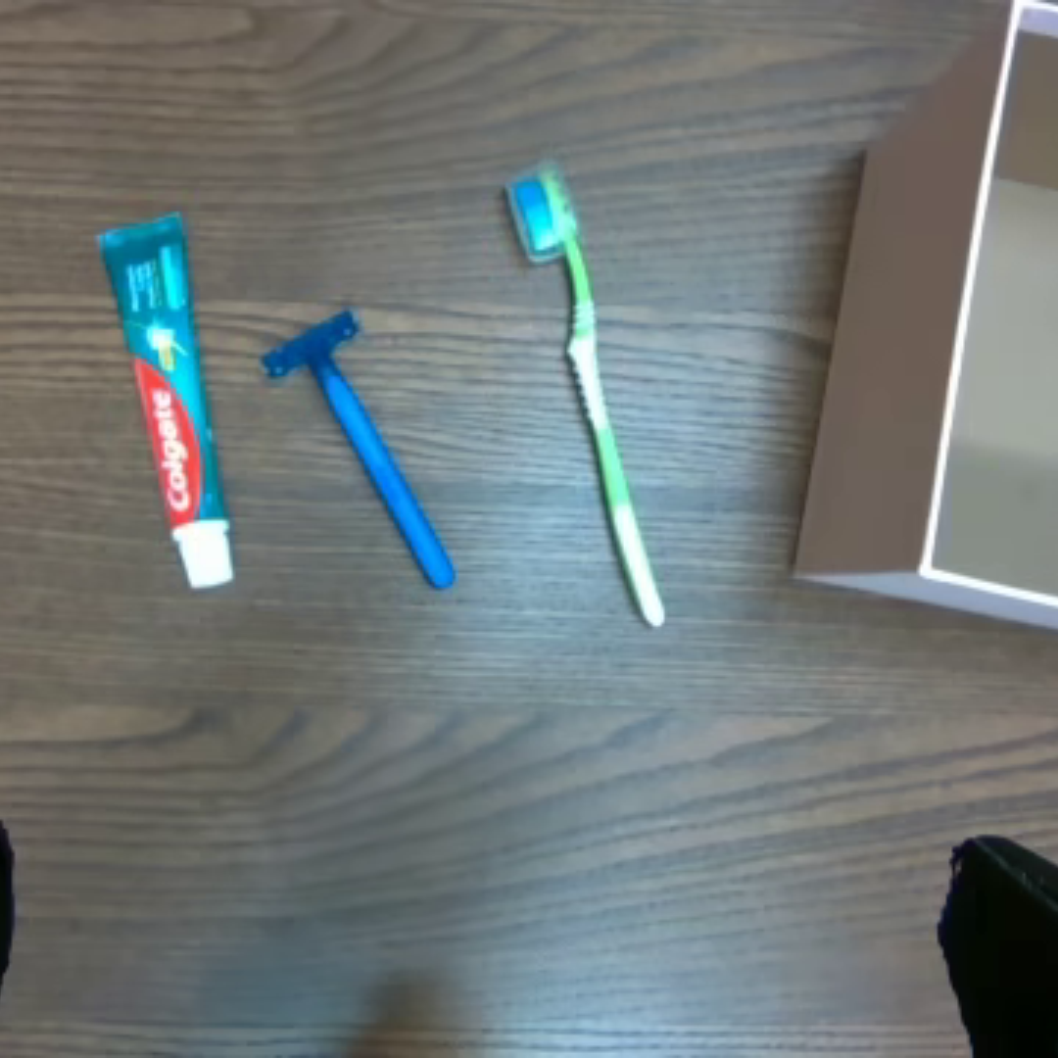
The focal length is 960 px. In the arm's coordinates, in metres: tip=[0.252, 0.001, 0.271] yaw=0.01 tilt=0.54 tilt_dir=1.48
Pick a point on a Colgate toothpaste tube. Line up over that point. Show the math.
Colgate toothpaste tube: at (145, 251)
Spot straight below the gripper: (436, 671)
Gap right in the picture ≈ -0.115 m
Gap up in the picture ≈ 0.162 m
Picture right, in the arm's axes = (cos(yaw), sin(yaw)) = (cos(0.01), sin(0.01)) = (1.000, 0.010)
Picture up, in the arm's axes = (-sin(yaw), cos(yaw)) = (-0.010, 1.000)
Move = gap right × picture right + gap up × picture up = -0.115 × (1.000, 0.010) + 0.162 × (-0.010, 1.000) = (-0.117, 0.161) m
Goal = tip + move = (0.252, 0.001) + (-0.117, 0.161) = (0.135, 0.162) m
Length of the move = √((-0.117)² + 0.161²) = 0.199 m
Already lined up (within 0.02 m)? 0.199 ≥ 0.02, so no
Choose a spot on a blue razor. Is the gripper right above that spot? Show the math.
Blue razor: at (310, 351)
Spot straight below the gripper: (436, 671)
Gap right in the picture ≈ -0.050 m
Gap up in the picture ≈ 0.124 m
Picture right, in the arm's axes = (cos(yaw), sin(yaw)) = (cos(0.01), sin(0.01)) = (1.000, 0.010)
Picture up, in the arm's axes = (-sin(yaw), cos(yaw)) = (-0.010, 1.000)
Move = gap right × picture right + gap up × picture up = -0.050 × (1.000, 0.010) + 0.124 × (-0.010, 1.000) = (-0.051, 0.123) m
Goal = tip + move = (0.252, 0.001) + (-0.051, 0.123) = (0.201, 0.124) m
Length of the move = √((-0.051)² + 0.123²) = 0.133 m
Lined up (within 0.02 m)? 0.133 ≥ 0.02, so no
